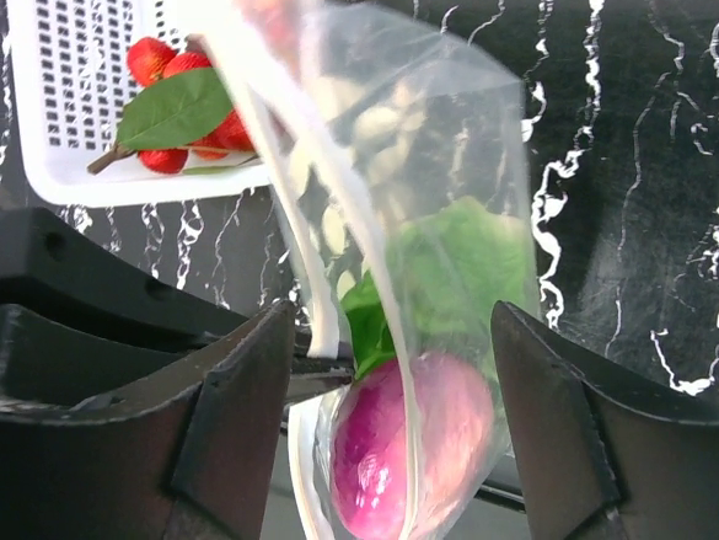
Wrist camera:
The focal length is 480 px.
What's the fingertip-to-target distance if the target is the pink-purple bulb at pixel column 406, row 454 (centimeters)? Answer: 6.4
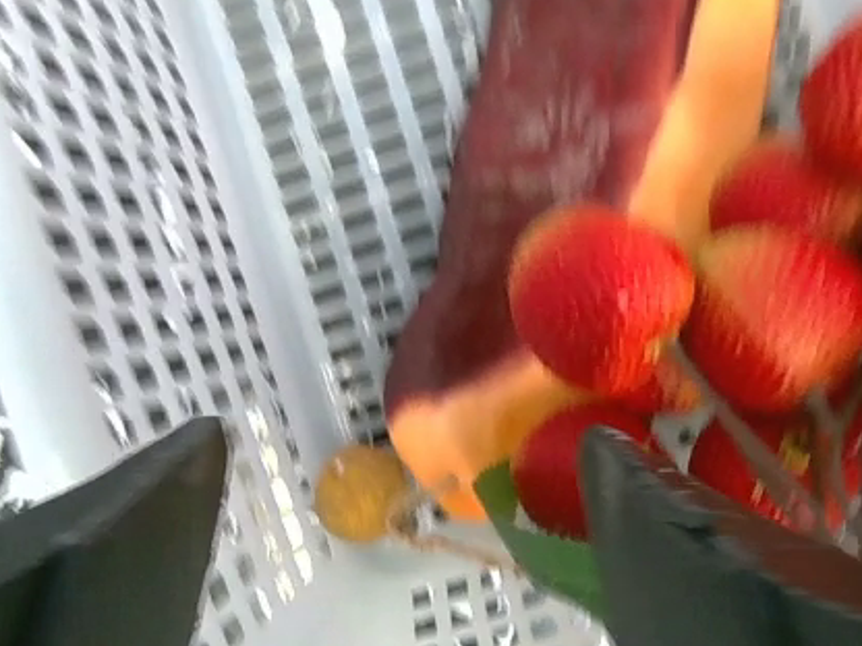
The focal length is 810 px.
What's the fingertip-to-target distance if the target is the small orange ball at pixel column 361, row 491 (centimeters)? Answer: 8.8
